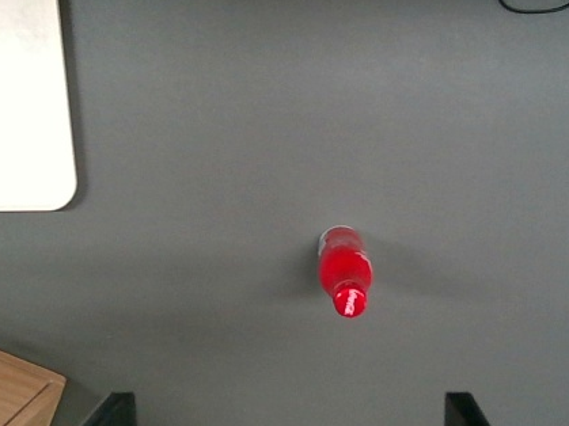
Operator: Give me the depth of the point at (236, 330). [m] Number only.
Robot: 0.645
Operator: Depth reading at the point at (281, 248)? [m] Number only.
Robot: 0.623
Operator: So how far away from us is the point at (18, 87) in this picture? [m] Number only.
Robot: 0.602
